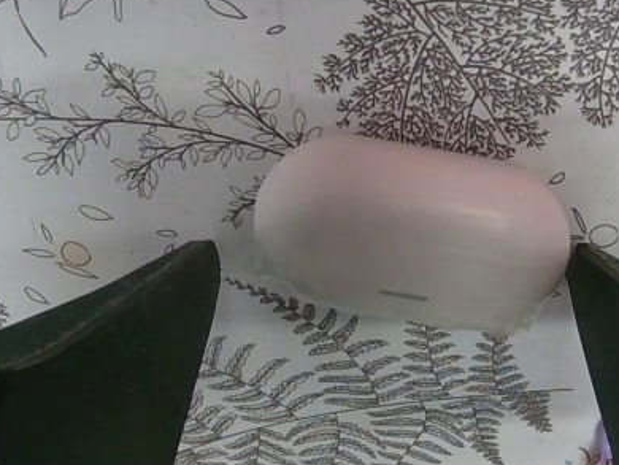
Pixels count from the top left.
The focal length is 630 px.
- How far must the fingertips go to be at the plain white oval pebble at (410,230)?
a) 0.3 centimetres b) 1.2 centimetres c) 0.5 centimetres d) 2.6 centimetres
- d) 2.6 centimetres
